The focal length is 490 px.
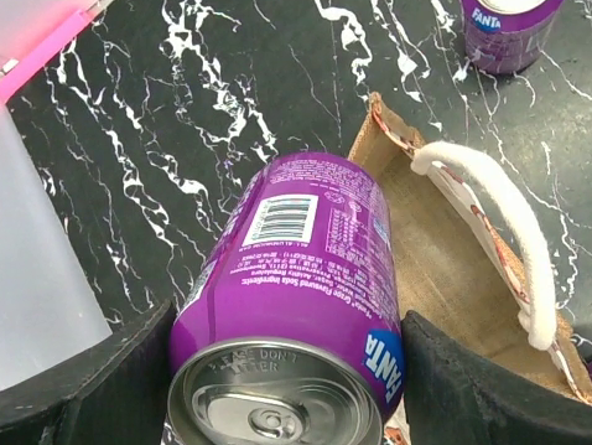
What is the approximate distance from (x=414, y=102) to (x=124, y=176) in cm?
32.1

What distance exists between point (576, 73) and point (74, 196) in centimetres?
52.4

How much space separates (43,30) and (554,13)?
54.4 centimetres

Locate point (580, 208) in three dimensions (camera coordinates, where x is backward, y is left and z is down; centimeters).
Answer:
(-39.3, -23.0, -1.1)

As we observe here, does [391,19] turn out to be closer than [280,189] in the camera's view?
No

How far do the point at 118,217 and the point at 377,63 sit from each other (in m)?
0.32

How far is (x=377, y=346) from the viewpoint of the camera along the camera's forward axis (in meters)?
0.11

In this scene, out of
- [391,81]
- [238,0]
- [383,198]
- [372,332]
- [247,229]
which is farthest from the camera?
[238,0]

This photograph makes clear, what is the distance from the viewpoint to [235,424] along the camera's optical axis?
0.12 m

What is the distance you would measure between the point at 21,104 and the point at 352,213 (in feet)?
1.94

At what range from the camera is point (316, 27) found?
18.56 inches

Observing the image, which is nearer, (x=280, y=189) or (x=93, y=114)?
(x=280, y=189)

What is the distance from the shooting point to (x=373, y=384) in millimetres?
108

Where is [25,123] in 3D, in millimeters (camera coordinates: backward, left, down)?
(-598, 332, -121)

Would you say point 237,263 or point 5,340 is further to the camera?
point 5,340

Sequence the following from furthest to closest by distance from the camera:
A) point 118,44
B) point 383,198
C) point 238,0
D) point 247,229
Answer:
1. point 118,44
2. point 238,0
3. point 383,198
4. point 247,229

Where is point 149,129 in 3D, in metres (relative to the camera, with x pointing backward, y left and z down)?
(-0.536, 0.160, -0.101)

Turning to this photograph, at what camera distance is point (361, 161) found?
0.32 metres

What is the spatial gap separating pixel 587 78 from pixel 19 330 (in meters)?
0.56

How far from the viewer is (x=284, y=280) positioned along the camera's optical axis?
0.376 feet

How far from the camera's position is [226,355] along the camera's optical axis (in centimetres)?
10.7

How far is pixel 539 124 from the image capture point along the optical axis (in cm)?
40.4

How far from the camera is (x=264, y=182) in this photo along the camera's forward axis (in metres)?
0.17
